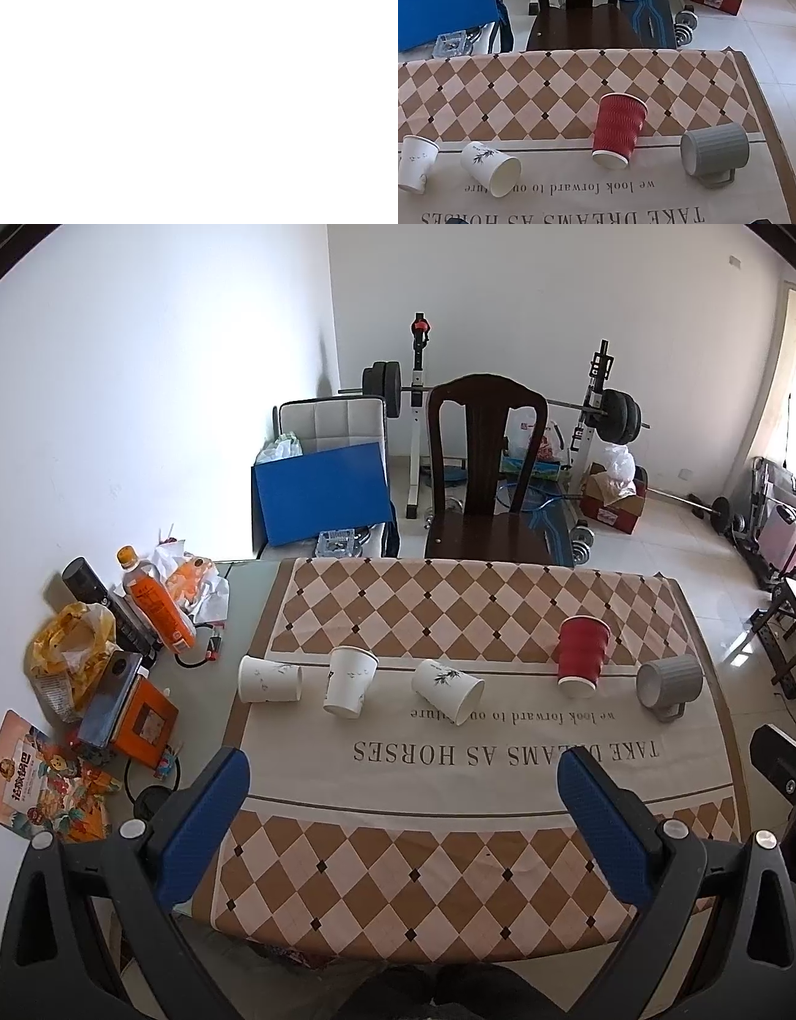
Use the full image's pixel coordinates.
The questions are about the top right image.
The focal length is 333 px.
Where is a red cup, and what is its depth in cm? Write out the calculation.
Position in the image: (619, 129)
Edges: (608, 167), (627, 94)
Apparent size = sqrt((627 - 608)^2 + (167 - 94)^2) = 75 px
Physical size ≈ 13.2 cm
Distance = focal length * physical size / apparent size = 333 * 13.2 / 75 = 58.6 cm
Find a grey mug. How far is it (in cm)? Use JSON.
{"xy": [714, 149], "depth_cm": 54.3}
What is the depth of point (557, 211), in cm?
54.9
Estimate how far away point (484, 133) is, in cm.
62.6
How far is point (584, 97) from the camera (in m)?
0.691
